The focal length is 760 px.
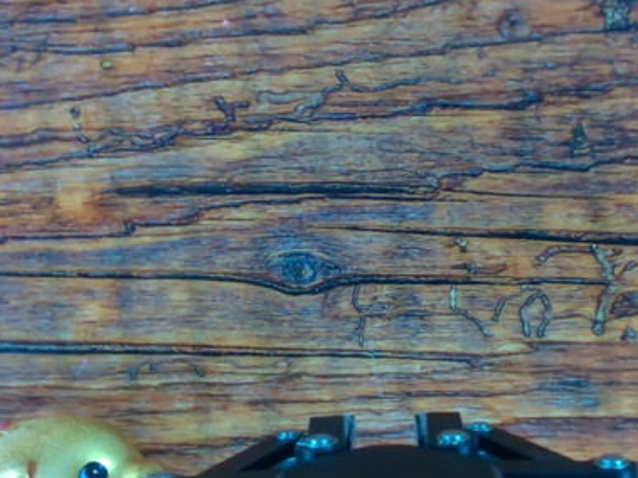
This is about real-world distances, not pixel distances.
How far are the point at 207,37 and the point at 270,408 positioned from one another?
22.4 centimetres

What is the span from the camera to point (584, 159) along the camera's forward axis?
43.6 cm

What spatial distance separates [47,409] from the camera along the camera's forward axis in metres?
0.479

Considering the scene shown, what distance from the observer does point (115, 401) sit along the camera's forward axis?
47.5 centimetres

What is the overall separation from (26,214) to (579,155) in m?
0.333

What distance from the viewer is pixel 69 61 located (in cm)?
47.1

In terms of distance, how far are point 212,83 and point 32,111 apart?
109 millimetres

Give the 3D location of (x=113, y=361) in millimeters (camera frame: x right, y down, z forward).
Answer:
(-123, 73, 474)

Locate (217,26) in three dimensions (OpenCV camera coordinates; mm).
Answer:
(-60, -127, 460)

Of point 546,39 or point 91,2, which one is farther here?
point 91,2

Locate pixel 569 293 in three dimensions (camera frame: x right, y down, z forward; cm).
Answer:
(14.8, 3.3, 44.0)

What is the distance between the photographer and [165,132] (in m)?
0.465

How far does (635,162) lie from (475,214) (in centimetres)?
9.9

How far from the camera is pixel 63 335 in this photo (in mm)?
477

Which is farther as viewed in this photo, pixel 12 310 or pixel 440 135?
pixel 12 310

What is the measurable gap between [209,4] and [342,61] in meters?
0.086

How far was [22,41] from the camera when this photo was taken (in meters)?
0.474

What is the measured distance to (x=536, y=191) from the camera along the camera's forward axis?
440 mm

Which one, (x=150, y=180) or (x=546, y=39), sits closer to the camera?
(x=546, y=39)

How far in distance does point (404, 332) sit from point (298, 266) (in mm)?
75

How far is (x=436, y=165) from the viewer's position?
0.447 meters
